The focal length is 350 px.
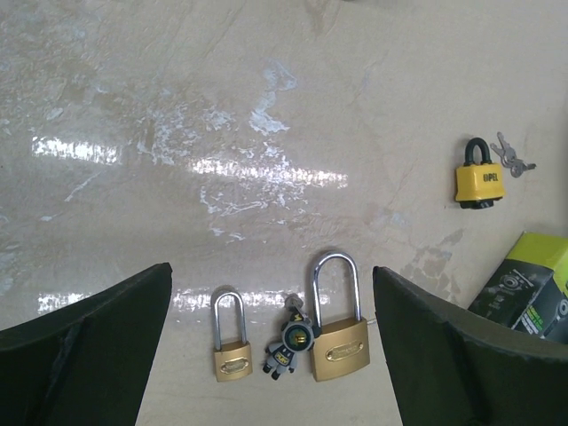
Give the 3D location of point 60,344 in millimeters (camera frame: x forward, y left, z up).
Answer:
(76, 51, -29)

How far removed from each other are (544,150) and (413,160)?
19.3 centimetres

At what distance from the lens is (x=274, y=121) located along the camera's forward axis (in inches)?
11.05

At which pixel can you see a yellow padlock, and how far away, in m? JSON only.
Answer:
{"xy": [479, 182], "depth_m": 0.332}

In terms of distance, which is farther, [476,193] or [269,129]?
[476,193]

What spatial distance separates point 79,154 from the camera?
0.23 metres

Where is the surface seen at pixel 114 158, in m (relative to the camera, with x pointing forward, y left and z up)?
(0.241, 0.123, 0.040)

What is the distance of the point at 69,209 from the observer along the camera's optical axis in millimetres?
235

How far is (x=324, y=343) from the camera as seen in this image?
0.30 metres

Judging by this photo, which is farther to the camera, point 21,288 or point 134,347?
point 21,288

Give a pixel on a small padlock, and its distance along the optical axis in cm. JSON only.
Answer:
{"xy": [232, 359], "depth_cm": 27.6}

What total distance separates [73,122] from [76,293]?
11.8cm

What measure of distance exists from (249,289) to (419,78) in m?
0.25

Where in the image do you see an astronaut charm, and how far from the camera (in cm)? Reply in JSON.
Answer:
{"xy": [290, 343], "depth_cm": 28.6}

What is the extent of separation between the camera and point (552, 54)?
39.0 cm

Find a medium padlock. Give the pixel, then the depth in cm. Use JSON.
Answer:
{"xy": [339, 351], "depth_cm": 30.7}

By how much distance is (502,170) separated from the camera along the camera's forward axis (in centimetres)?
38.0

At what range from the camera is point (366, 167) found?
1.037 ft

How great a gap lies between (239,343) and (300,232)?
0.10 metres

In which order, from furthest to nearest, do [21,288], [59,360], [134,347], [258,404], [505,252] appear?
[505,252], [258,404], [21,288], [134,347], [59,360]

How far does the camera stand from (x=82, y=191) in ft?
0.78
